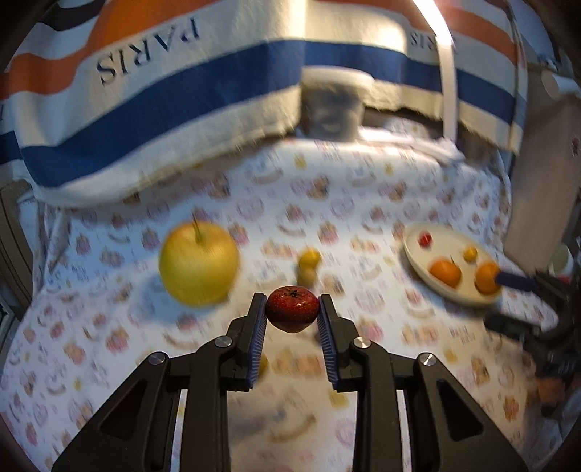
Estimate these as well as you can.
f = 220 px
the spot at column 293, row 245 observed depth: 31.7 centimetres
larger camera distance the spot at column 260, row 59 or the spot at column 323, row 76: the spot at column 323, row 76
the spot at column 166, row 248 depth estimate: 19.1 centimetres
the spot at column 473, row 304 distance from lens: 20.3 centimetres
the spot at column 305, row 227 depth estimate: 32.0 centimetres
